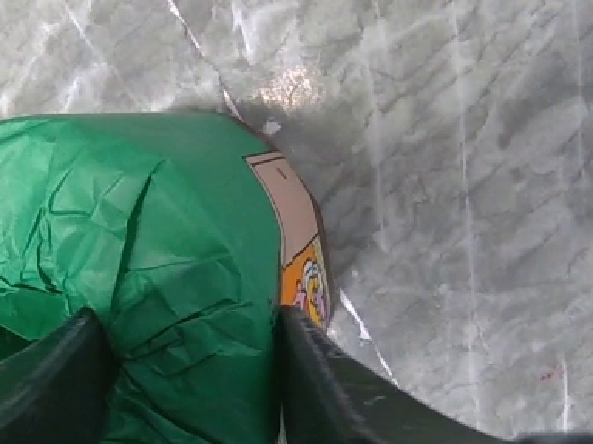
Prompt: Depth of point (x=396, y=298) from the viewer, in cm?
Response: Estimated at 22.6cm.

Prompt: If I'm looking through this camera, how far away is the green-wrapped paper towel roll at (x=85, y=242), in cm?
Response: Depth: 11.6cm.

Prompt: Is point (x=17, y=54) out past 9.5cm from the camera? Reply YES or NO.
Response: YES

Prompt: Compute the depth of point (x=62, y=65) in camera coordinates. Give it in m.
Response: 0.229m.

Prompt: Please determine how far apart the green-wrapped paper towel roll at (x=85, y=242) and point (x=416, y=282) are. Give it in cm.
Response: About 13.8cm apart.

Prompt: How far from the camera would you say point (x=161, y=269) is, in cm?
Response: Looks like 11.6cm.

